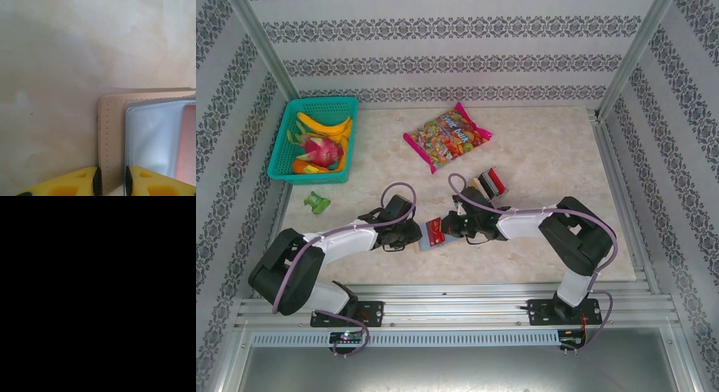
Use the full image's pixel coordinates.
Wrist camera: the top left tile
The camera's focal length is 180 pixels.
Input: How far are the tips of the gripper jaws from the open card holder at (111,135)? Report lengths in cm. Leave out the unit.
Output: 2.2
